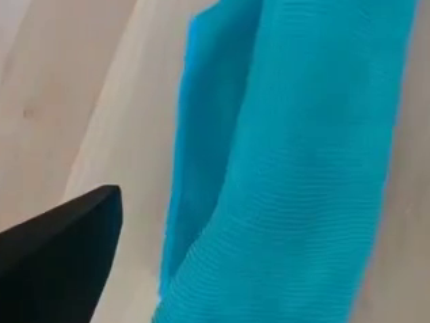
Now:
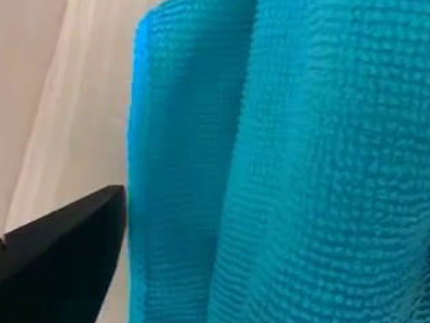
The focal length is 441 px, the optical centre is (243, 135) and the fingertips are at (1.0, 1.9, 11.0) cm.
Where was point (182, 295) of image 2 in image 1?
[202, 199]
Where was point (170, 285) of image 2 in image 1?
[196, 194]
